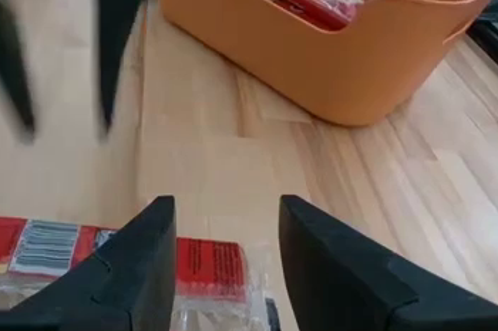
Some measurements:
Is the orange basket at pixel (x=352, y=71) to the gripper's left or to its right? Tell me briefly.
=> Should be right.
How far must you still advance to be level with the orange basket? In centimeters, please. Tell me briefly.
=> 22.1 cm or so.
